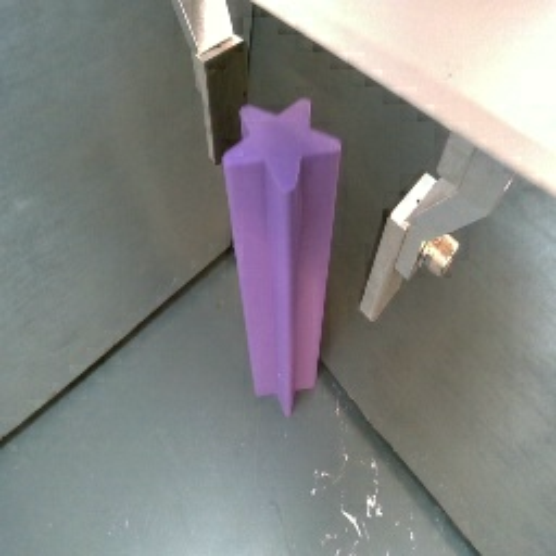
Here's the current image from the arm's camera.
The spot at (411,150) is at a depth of 8.3 in.
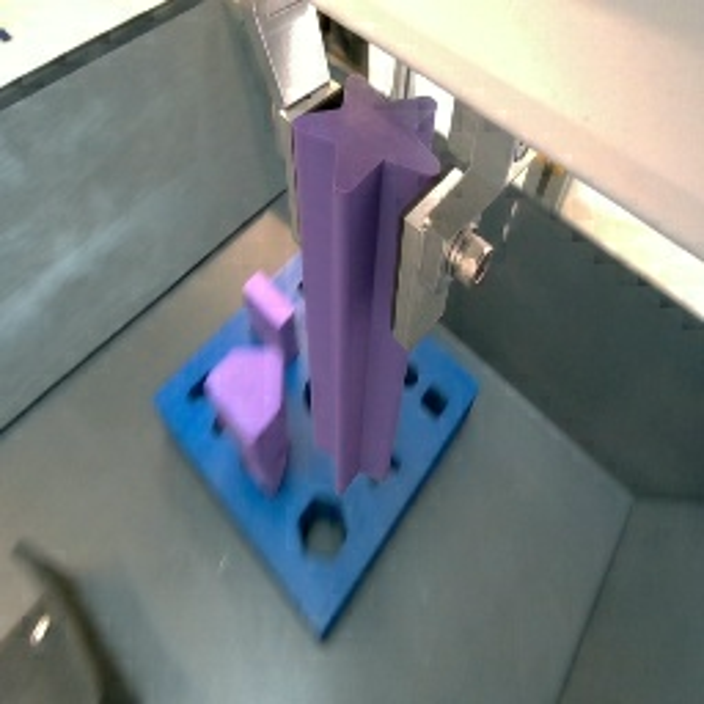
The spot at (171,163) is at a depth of 20.9 in.
